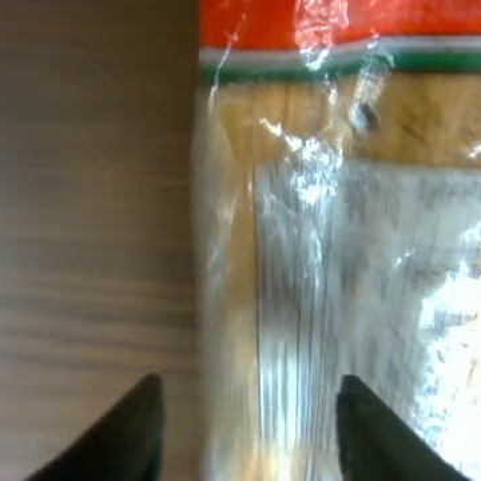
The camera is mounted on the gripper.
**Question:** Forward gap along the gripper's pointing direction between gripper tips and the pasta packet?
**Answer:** Approx. 0.039 m

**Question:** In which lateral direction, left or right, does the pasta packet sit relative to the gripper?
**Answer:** Right

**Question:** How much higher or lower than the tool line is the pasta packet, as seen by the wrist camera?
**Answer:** 0.012 m up

